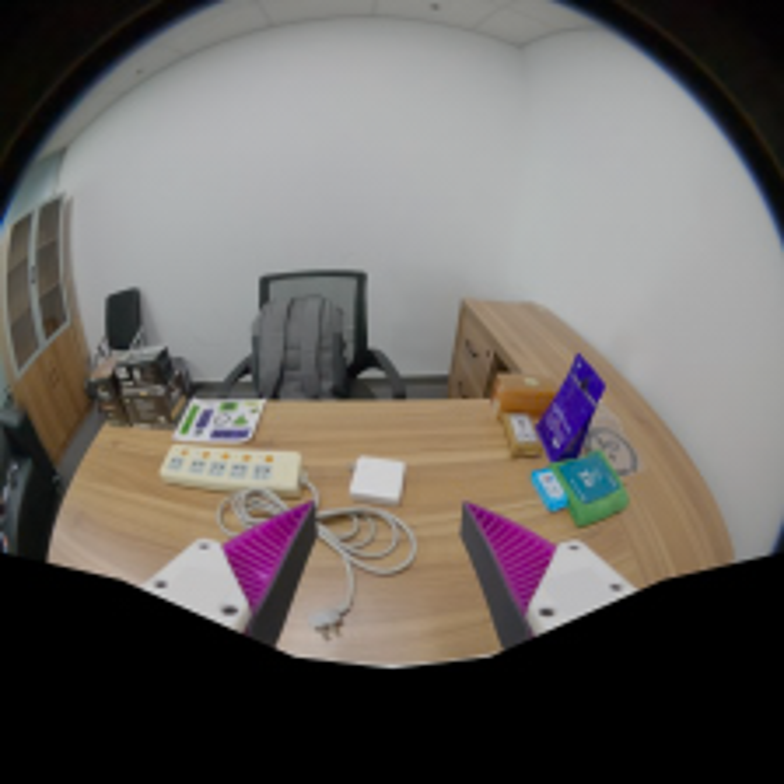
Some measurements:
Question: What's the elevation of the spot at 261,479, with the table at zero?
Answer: 32 mm

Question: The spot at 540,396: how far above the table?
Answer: 64 mm

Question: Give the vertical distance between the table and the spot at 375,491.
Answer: 24 mm

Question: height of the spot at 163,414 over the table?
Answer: 44 mm

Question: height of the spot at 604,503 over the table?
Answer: 24 mm

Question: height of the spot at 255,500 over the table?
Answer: 23 mm

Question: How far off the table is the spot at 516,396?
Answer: 59 mm

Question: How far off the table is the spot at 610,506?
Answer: 20 mm

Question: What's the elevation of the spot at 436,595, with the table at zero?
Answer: 0 mm

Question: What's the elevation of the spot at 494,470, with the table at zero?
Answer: 0 mm

